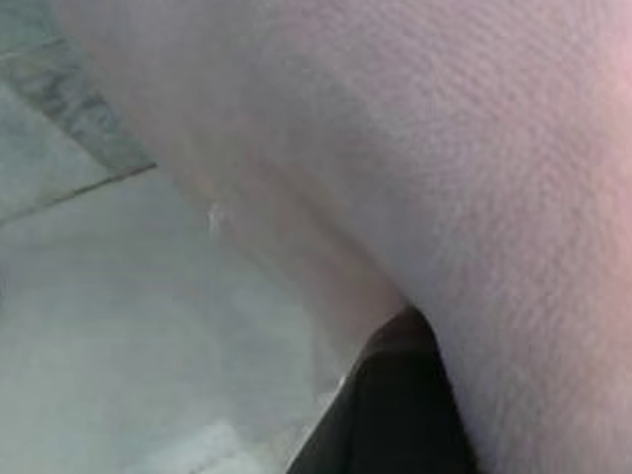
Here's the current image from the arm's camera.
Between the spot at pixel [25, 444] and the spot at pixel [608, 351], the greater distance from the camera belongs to the spot at pixel [25, 444].
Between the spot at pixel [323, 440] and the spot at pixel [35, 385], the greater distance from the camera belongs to the spot at pixel [35, 385].
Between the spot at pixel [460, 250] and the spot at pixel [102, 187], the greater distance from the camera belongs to the spot at pixel [102, 187].
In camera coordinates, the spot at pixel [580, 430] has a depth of fifty-nine millimetres.
